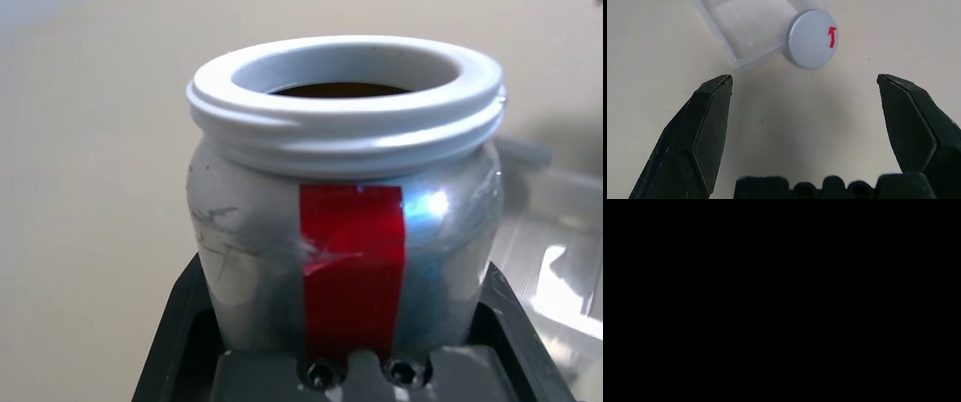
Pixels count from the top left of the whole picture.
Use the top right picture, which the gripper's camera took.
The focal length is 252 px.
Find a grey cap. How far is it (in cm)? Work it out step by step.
Location: (811, 39)
Opposite edges: (807, 68), (816, 9)
Size in the image = sqrt((816 - 807)^2 + (68 - 9)^2) = 60 px
Physical size ≈ 5.1 cm
Depth = focal length * physical size / size in the image = 252 * 5.1 / 60 = 21.4 cm
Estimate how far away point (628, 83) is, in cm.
22.5
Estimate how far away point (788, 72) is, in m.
0.230
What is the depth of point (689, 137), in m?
0.077
